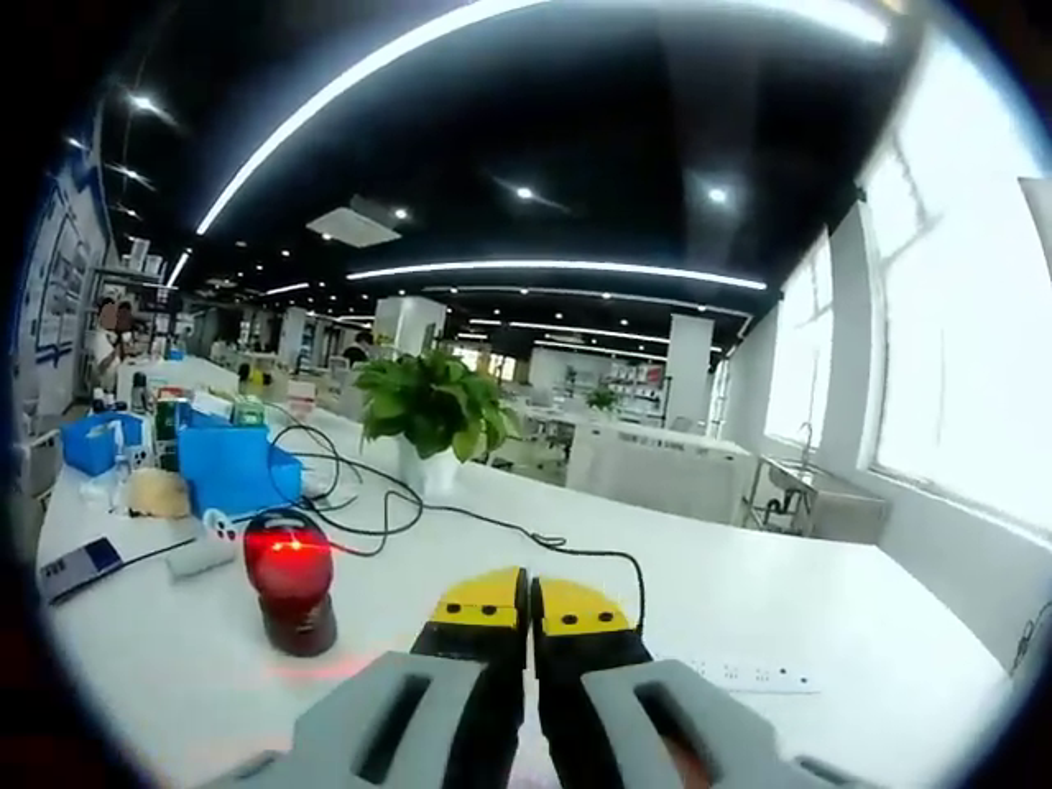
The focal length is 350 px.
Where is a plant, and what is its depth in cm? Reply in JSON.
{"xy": [424, 398], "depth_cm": 63.7}
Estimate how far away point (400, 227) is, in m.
3.567
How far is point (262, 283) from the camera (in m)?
4.680
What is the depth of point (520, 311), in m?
4.997
